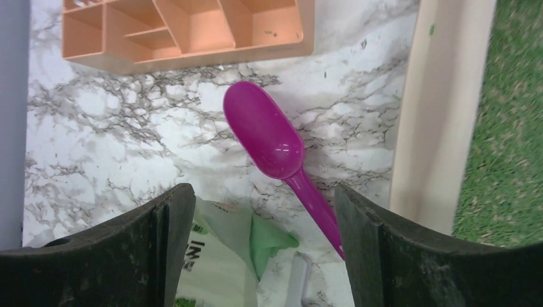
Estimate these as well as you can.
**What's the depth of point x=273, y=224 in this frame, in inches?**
13.8

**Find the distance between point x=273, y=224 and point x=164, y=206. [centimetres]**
25.4

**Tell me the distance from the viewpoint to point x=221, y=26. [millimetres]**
350

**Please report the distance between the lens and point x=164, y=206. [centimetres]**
11.0

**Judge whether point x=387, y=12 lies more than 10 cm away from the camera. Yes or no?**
yes

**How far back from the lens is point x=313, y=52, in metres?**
0.329

